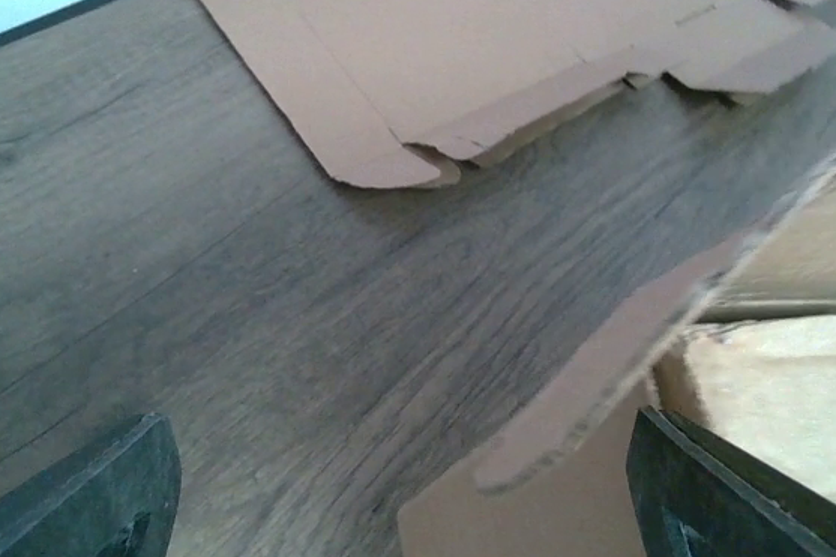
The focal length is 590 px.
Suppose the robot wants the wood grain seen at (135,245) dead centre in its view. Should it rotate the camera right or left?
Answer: left
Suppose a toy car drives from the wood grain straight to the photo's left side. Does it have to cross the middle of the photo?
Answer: no
